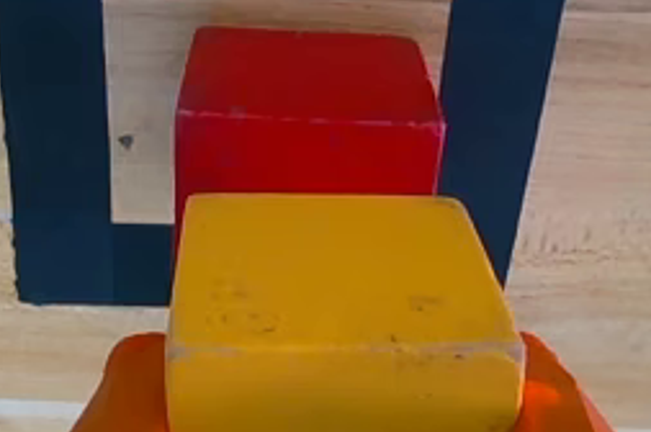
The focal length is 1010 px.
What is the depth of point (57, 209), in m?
0.20
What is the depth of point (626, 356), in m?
0.22
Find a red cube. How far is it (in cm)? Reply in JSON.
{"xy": [307, 114], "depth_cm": 14.9}
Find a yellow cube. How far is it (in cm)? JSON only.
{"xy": [348, 348], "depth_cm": 11.3}
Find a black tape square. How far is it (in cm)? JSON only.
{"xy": [55, 60], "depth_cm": 18.5}
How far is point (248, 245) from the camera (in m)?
0.13
